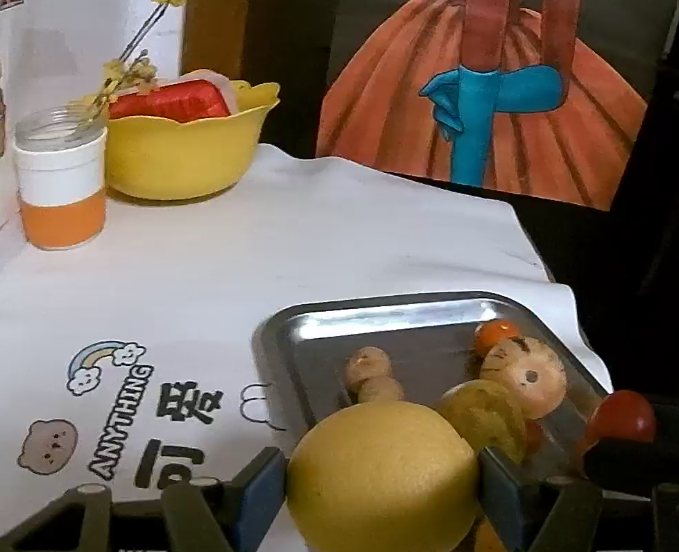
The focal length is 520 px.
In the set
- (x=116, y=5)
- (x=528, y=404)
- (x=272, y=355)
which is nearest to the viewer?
(x=528, y=404)

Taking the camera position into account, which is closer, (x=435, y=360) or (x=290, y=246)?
(x=435, y=360)

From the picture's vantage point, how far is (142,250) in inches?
16.49

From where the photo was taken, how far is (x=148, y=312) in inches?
13.69

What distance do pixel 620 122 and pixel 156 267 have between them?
867 millimetres

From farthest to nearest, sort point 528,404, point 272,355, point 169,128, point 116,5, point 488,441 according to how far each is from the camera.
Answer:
1. point 116,5
2. point 169,128
3. point 272,355
4. point 528,404
5. point 488,441

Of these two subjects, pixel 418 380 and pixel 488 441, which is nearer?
pixel 488 441

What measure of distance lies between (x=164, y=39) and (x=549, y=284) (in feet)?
1.757

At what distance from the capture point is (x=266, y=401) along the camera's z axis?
0.290 m

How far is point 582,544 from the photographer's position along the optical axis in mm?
69

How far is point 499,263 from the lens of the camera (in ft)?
1.583

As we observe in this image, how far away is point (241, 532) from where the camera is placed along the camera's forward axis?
4.04 inches

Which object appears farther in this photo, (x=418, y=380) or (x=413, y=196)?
(x=413, y=196)

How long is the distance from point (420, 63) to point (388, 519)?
2.655 feet

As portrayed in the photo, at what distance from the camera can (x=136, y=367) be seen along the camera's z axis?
0.981 feet

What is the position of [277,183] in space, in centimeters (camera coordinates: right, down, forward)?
(-7.0, -10.4, 57.1)

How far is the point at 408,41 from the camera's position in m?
0.786

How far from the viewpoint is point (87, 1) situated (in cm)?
43.4

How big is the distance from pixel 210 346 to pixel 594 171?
2.819ft

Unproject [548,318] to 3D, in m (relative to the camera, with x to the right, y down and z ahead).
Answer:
(0.173, 0.033, 0.400)

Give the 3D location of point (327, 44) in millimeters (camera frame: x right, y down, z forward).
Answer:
(-25, -382, 788)

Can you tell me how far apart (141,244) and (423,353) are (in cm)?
25.8

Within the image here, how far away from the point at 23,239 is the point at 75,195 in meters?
0.079
